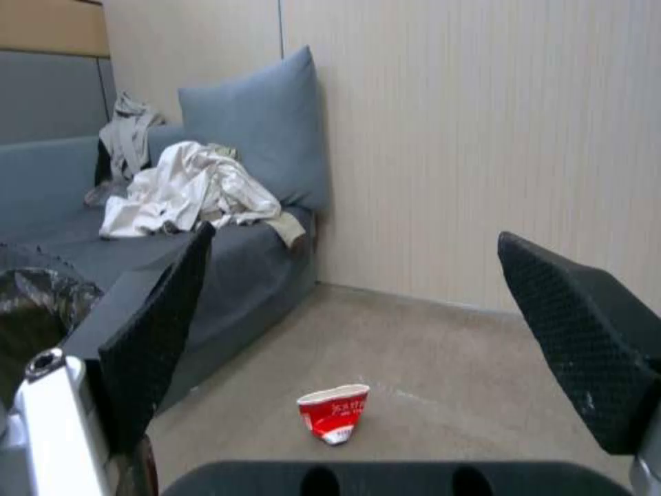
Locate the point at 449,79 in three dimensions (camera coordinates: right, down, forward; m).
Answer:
(0.360, -0.385, 1.006)

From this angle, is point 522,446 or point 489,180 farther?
point 489,180

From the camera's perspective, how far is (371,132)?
1.163m

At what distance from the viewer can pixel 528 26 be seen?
886 mm

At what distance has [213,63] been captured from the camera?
57.95 inches

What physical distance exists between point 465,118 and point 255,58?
2.741ft

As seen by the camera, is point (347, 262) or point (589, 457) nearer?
point (589, 457)

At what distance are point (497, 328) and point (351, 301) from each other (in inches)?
19.24

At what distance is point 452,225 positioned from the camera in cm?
108.9

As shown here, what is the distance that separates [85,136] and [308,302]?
4.794 ft

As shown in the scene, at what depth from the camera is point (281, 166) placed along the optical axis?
119.4 cm

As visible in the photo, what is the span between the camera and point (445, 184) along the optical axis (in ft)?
3.524

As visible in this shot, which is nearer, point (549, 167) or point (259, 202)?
point (549, 167)

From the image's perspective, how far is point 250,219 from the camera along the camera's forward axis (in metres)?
1.094

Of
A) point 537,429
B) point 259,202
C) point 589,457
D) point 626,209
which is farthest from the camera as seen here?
point 259,202

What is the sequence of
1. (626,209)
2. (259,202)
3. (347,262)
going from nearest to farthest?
(626,209), (259,202), (347,262)

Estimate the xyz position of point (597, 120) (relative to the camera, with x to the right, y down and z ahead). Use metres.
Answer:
(0.690, -0.249, 0.853)

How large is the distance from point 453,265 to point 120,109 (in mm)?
1702

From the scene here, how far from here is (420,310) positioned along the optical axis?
113.6cm

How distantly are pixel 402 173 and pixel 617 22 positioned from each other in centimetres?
60.4

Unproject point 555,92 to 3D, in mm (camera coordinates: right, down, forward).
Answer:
(601, -315, 885)

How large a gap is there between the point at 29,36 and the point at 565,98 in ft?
7.290

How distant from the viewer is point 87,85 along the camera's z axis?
1.781m
